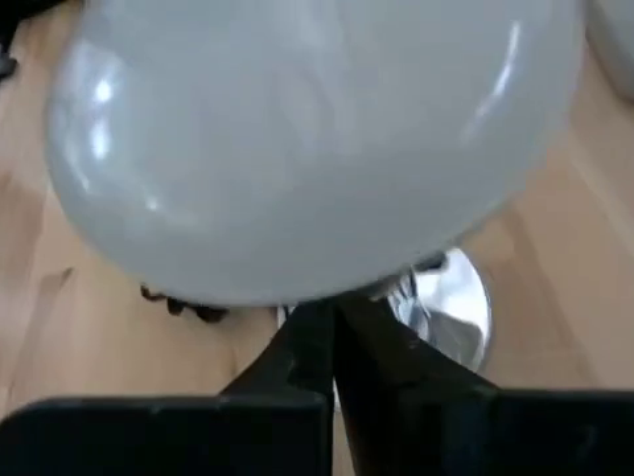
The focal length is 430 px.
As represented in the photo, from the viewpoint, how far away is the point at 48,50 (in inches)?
17.18

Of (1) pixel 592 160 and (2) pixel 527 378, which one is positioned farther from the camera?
(1) pixel 592 160

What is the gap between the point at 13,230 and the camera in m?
0.320

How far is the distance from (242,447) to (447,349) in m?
0.175

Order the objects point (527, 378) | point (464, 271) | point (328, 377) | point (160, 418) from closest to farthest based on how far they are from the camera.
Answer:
1. point (160, 418)
2. point (328, 377)
3. point (527, 378)
4. point (464, 271)

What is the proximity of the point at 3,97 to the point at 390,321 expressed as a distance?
500 mm

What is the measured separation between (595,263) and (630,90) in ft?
0.319

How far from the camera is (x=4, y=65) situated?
0.439m

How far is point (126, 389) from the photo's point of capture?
9.15 inches

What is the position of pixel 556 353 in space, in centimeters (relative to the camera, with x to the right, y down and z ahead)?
(10.1, 4.9, 18.7)

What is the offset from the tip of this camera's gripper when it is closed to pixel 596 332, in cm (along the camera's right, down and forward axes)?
(11.3, 2.2, 7.7)

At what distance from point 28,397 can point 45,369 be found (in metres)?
0.018

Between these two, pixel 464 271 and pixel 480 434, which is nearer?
pixel 480 434

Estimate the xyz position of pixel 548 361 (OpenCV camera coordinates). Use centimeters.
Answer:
(9.8, 5.2, 18.6)

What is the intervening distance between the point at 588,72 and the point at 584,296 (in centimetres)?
13.4

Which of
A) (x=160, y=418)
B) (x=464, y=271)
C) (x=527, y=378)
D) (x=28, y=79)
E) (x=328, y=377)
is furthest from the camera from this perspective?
(x=28, y=79)

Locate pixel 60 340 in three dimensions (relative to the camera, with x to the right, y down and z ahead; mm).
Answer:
(-162, 64, 260)

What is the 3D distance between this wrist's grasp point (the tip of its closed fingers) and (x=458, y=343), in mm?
107

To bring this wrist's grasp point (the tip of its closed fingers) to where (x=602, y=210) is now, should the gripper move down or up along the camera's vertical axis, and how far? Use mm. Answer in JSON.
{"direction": "up", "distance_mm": 31}

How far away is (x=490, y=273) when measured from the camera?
8.25 inches

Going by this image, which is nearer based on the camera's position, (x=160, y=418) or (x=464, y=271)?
(x=160, y=418)

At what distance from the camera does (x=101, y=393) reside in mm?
235

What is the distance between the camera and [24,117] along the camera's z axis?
1.278 feet

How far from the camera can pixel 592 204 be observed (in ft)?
0.694

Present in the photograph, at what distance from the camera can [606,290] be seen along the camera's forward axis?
19.3 cm

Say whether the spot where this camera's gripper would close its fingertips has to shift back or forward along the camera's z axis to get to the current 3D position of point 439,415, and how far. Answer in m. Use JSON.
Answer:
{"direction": "back", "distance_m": 0.063}
